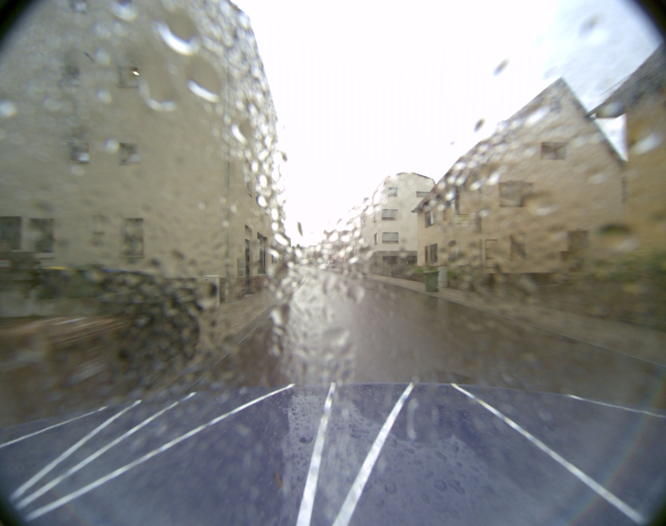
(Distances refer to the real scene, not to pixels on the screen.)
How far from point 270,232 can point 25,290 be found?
34.5 feet

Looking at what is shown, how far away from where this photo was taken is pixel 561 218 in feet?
38.9

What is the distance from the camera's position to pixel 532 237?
38.5ft

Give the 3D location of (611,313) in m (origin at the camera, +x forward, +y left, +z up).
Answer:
(5.60, -6.63, -1.15)

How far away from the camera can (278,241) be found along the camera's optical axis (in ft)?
58.9

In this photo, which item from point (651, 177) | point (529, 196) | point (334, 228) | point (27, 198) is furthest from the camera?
point (334, 228)

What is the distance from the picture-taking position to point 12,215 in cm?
845

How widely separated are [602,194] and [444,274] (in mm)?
8773

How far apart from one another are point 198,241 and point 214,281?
97.3 inches

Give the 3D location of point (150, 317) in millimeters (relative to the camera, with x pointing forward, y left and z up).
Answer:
(2688, 2117, -598)

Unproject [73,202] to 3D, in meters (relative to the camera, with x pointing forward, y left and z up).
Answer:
(8.55, 9.53, 2.30)

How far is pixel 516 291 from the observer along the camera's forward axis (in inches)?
447

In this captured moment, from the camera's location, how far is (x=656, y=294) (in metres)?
5.13

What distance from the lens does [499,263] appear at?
11638 millimetres

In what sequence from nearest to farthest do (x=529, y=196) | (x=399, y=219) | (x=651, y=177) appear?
(x=651, y=177)
(x=529, y=196)
(x=399, y=219)

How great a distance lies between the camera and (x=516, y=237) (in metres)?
11.7

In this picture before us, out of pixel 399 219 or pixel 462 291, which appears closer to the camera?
pixel 462 291

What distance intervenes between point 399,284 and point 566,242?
9149 millimetres

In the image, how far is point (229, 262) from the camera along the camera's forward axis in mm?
8811

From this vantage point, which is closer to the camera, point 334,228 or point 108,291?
point 108,291

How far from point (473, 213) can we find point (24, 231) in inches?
747

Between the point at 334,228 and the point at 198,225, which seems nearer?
the point at 198,225

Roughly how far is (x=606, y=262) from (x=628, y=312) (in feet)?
33.0
